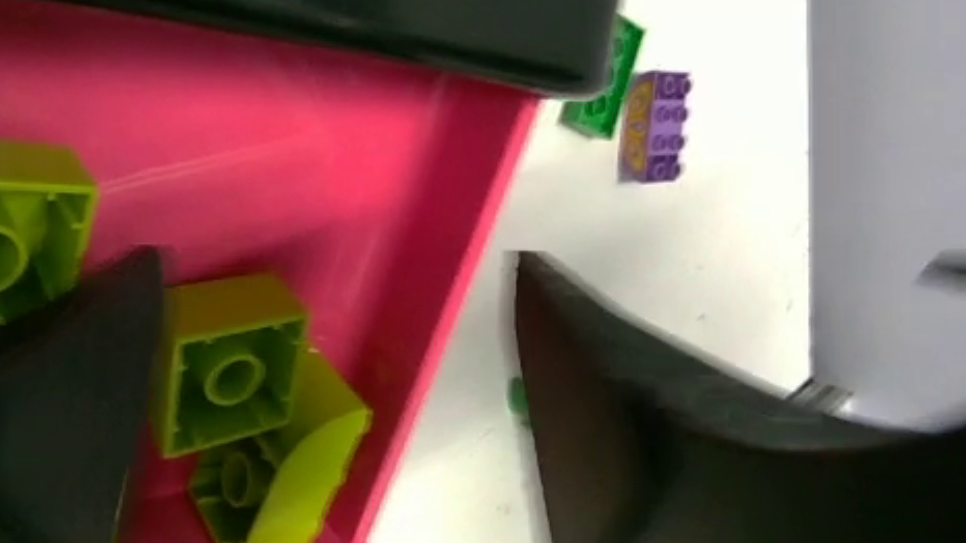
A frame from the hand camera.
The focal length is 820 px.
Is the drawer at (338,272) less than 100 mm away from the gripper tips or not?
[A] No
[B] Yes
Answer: [B]
